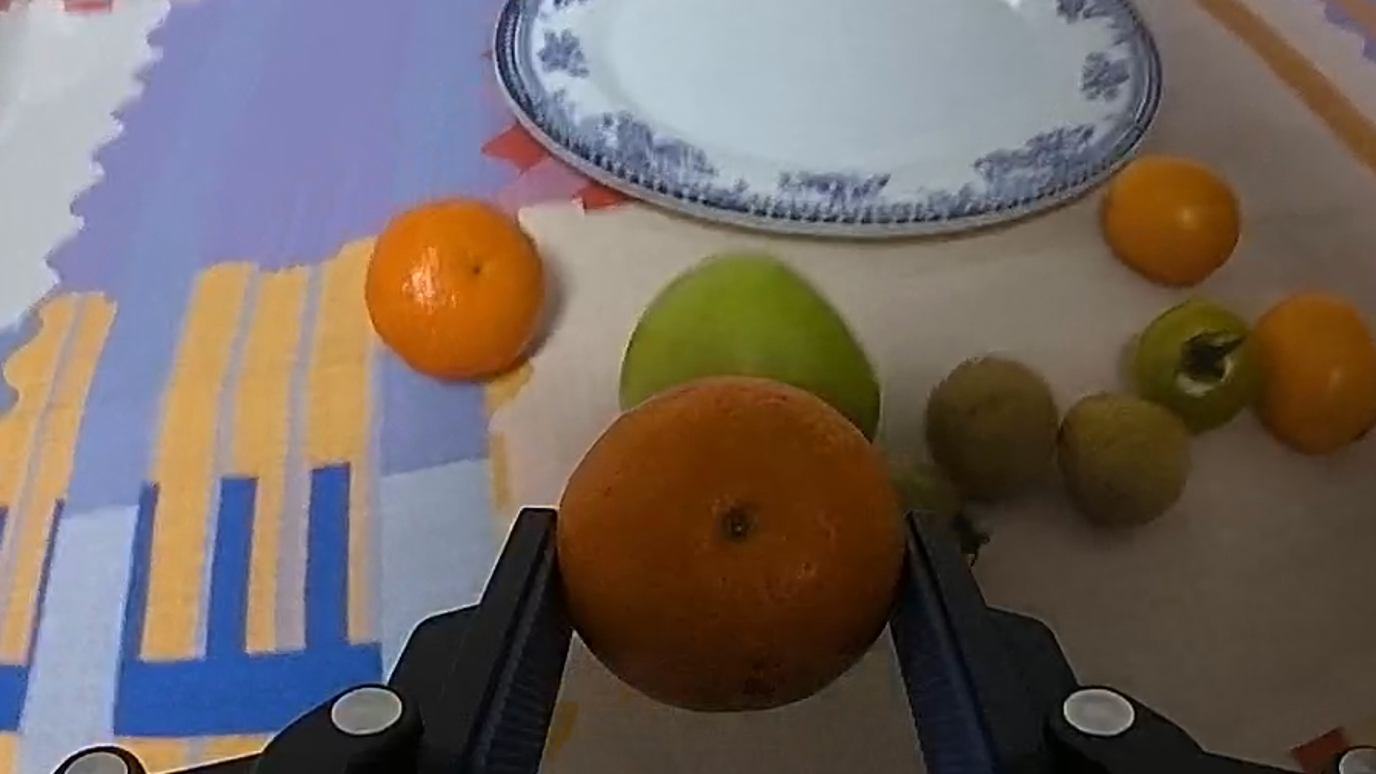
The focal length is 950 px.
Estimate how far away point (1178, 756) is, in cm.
6.7
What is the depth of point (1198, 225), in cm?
20.9
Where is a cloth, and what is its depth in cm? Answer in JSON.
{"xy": [122, 474], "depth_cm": 18.7}
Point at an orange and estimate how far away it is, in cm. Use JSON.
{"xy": [727, 543], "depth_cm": 9.2}
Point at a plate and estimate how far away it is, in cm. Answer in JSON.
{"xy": [761, 57], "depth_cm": 29.6}
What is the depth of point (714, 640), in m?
0.090
